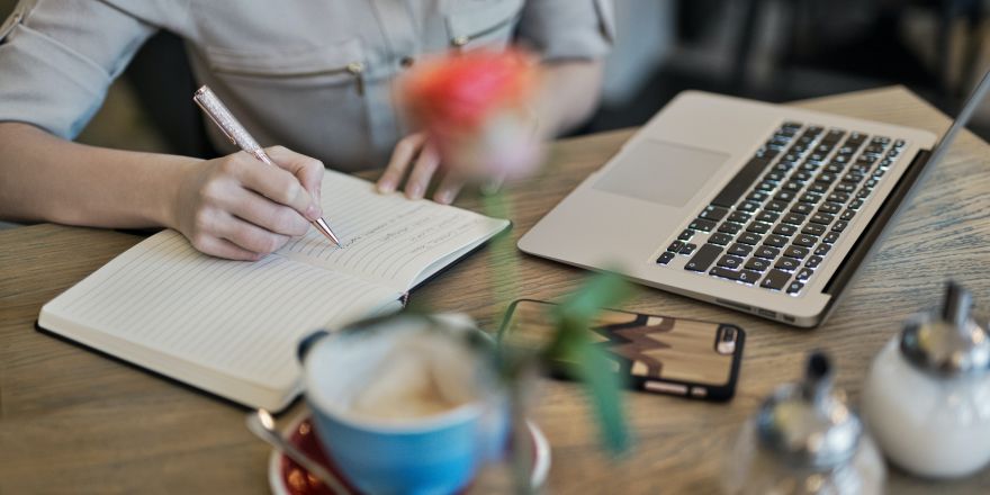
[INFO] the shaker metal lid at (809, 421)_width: 2 inches
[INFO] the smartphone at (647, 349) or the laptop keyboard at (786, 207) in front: the smartphone
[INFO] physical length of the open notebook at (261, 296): 12 inches
